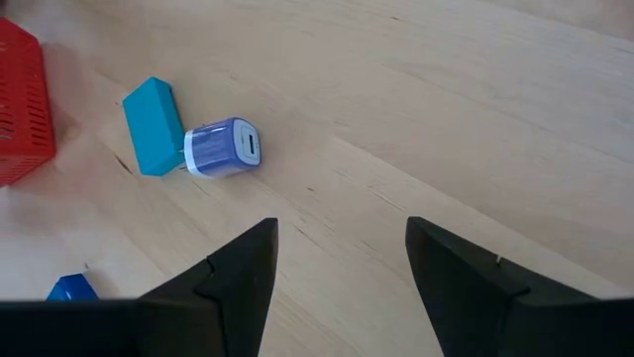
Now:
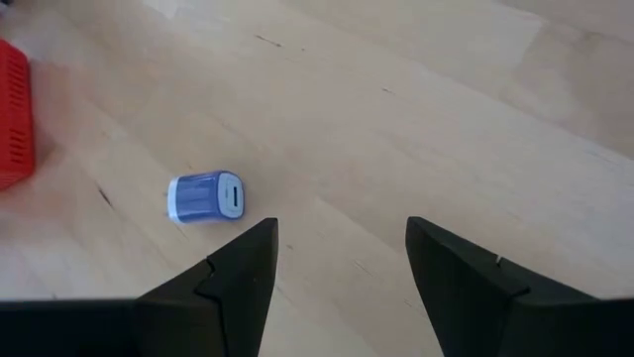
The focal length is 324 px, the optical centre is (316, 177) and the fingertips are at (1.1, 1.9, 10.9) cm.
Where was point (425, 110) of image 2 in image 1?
[441, 34]
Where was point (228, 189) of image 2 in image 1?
[243, 137]
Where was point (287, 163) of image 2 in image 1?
[300, 105]
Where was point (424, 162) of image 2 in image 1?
[445, 88]
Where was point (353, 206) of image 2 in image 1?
[373, 142]
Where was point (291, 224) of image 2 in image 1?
[311, 168]
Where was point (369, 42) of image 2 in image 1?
out of view
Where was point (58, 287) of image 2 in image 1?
[92, 258]
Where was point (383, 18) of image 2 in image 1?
out of view
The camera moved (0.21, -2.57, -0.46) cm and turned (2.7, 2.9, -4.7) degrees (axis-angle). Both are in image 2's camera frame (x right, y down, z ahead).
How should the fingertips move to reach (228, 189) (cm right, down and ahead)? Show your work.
Match in image 1: (243, 137)
Lens distortion: small
Without the rotation = (243, 137) rotated by (-2.7, -2.9, 4.7) degrees = (229, 145)
Shift in y = 145 - 189 = -44 px
Pixels from centre = 145 - 177 = -32 px
Depth = (focal length × move down - pixels from centre × move ahead) / shift = (324 × (-2.57) - (-32) × (-0.46)) / (-44) = (-832.68 - 14.72) / (-44) = -847.4 / (-44) = 19.3 cm
Right of the camera = (x - centre x) × depth / focal length = (228 - 316) × 19.3 / 324 = -5.2 cm
Down from the camera = (y - centre y) × depth / focal length = (189 - 177) × 19.3 / 324 = 0.7 cm
From the fingertips = (right, down, depth) - fingertips = (-5.2, 0.7, 19.3) - (1.1, 1.9, 10.9) = (-6.3, -1.2, 8.4) cm
Between the fingers? no
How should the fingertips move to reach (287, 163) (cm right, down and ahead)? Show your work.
Match in image 1: (300, 105)
Lens distortion: small
Without the rotation = (300, 105) rotated by (-2.7, -2.9, 4.7) degrees = (289, 119)
Shift in y = 119 - 163 = -44 px
Pixels from centre = 119 - 177 = -58 px
Depth = (focal length × move down - pixels from centre × move ahead) / shift = (324 × (-2.57) - (-58) × (-0.46)) / (-44) = (-832.68 - 26.68) / (-44) = -859.36 / (-44) = 19.5 cm
Right of the camera = (x - centre x) × depth / focal length = (287 - 316) × 19.5 / 324 = -1.7 cm
Down from the camera = (y - centre y) × depth / focal length = (163 - 177) × 19.5 / 324 = -0.8 cm
From the fingertips = (right, down, depth) - fingertips = (-1.7, -0.8, 19.5) - (1.1, 1.9, 10.9) = (-2.8, -2.7, 8.6) cm
Between the fingers? no
